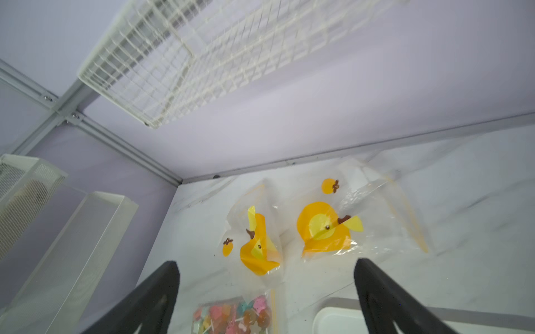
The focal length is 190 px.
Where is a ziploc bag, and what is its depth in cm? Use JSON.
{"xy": [251, 248], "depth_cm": 37.8}
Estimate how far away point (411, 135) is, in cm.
38.4
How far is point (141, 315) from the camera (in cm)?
7.0
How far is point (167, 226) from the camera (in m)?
0.638
